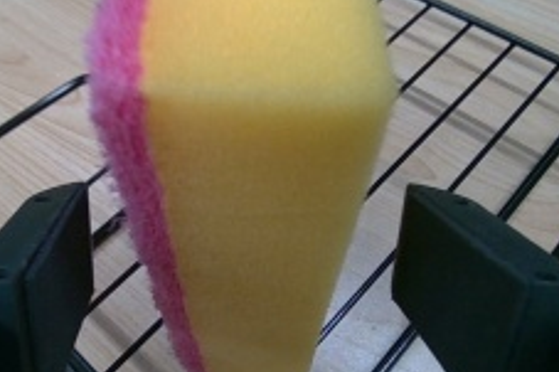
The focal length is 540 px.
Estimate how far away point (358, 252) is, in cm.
19.6
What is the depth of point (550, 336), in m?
0.071
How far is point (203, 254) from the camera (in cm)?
7.5
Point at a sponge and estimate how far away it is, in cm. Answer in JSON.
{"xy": [242, 92], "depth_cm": 5.0}
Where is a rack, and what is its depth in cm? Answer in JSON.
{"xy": [503, 99], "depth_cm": 22.9}
